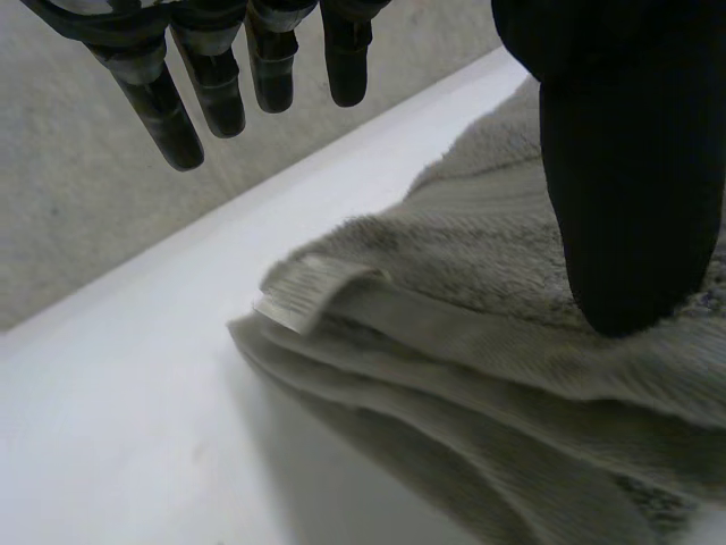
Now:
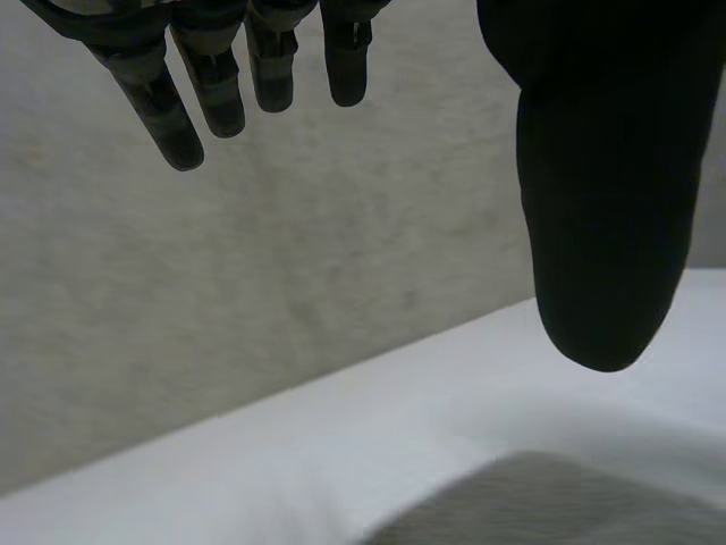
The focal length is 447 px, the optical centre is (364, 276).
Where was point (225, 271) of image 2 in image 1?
[112, 88]
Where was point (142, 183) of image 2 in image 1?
out of view
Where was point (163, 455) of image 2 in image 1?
[109, 283]
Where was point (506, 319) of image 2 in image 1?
[428, 95]
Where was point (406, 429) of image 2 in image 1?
[333, 190]
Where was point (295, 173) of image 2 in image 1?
out of view
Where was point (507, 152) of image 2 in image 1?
out of view
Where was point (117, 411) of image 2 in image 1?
[48, 258]
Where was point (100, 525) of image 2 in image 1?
[58, 339]
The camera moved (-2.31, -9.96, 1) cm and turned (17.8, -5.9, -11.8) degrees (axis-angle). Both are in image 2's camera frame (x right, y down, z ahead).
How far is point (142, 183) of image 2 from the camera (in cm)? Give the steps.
Match in image 1: out of view, so can't triangulate
Depth ≈ 59.8 cm
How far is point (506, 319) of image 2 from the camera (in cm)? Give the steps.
Match in image 1: (428, 95)
Lens distortion: small
Corrected for the turn = (428, 95) rotated by (-17.8, 5.9, 11.8) degrees = (490, 260)
Disparity in y = 260 - 319 = -59 px
Pixels from centre = 260 - 276 = -16 px
Depth = (focal length · move down - pixels from centre · move ahead) / disparity = (447 · (-9.96) - (-16) · 1) / (-59) = (-4452.12 - (-16)) / (-59) = -4436.12 / (-59) = 75.2 cm
